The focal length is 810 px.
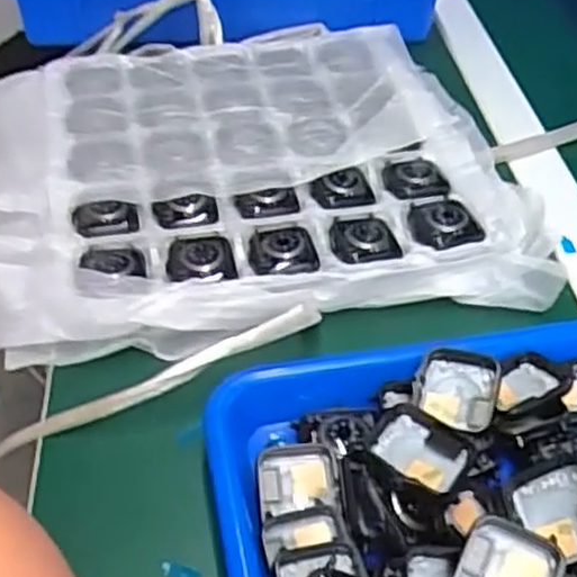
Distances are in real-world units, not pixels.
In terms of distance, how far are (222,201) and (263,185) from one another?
0.029m

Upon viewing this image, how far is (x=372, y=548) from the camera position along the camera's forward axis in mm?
342

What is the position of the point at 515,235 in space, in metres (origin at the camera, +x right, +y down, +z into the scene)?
(0.135, -0.031, 0.481)

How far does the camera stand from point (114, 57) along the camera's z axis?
24.70 inches

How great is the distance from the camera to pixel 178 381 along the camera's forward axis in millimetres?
406

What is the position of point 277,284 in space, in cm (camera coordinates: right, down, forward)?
(-0.6, -0.2, 45.0)

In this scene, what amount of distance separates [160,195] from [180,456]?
0.573 ft

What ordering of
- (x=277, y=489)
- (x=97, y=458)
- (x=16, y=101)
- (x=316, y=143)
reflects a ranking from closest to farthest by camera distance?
(x=277, y=489) → (x=97, y=458) → (x=316, y=143) → (x=16, y=101)

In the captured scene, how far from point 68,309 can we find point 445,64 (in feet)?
1.512

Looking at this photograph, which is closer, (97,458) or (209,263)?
(97,458)

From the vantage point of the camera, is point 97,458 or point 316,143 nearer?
point 97,458

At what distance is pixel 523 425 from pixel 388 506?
3.17 inches

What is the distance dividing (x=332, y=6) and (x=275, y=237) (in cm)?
30.9

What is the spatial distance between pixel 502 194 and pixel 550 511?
0.761 ft

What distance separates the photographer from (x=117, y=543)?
40.1cm

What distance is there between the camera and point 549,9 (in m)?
0.975

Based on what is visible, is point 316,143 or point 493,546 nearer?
point 493,546

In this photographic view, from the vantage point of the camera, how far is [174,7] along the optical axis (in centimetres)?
68.0

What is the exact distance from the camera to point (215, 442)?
14.52 inches

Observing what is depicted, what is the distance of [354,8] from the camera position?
27.47 inches

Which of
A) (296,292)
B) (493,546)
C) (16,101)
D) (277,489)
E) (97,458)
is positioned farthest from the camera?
(16,101)

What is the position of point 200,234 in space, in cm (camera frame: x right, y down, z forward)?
(-5.3, -3.2, 48.8)

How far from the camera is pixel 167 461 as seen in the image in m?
0.406
